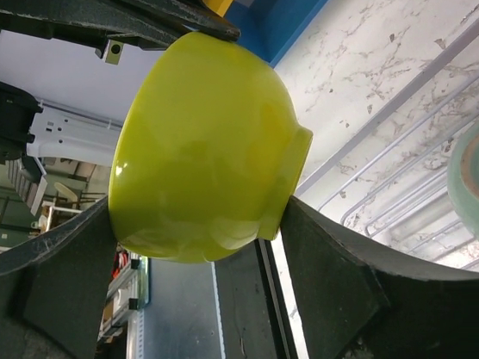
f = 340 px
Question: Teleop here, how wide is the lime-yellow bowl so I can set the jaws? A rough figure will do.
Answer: approximately 0.07 m

